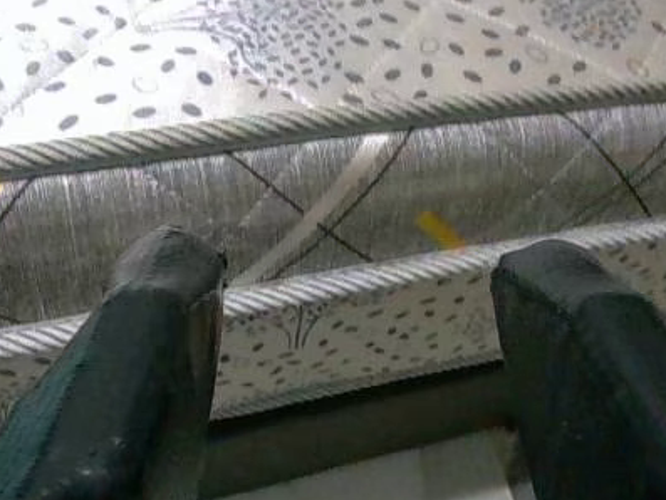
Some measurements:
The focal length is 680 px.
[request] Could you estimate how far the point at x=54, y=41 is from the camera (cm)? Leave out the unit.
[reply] 27.3
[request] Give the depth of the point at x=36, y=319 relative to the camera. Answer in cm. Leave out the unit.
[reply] 26.1
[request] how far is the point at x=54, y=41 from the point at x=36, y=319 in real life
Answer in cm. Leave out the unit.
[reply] 11.3
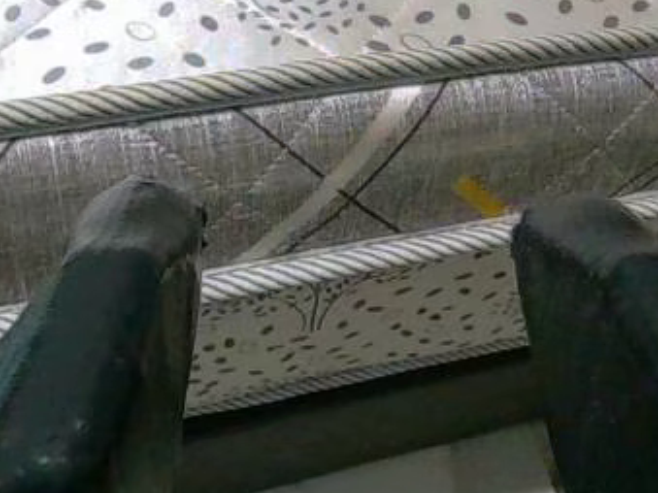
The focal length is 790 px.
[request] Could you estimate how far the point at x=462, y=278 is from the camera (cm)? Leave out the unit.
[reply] 33.9
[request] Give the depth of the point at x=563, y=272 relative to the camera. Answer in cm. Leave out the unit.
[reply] 8.6
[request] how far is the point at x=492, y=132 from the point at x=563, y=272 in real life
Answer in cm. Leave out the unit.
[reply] 20.9
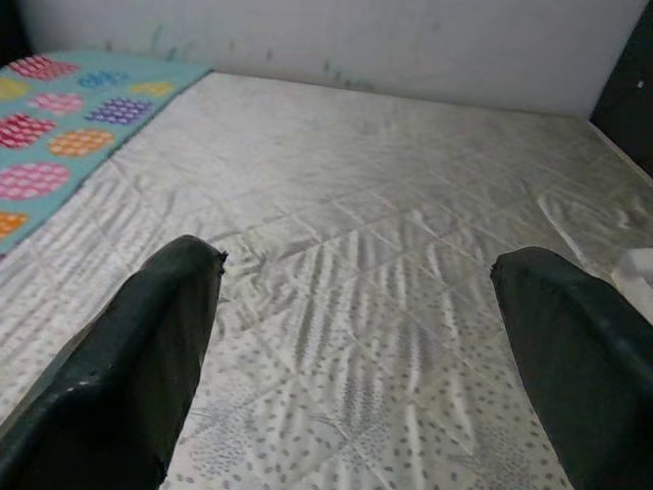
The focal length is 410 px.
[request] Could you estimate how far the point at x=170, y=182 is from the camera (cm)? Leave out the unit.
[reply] 79.6
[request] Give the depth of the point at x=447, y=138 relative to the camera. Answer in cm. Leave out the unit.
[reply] 106.8
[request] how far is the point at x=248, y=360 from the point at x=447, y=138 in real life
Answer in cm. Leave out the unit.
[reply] 80.6
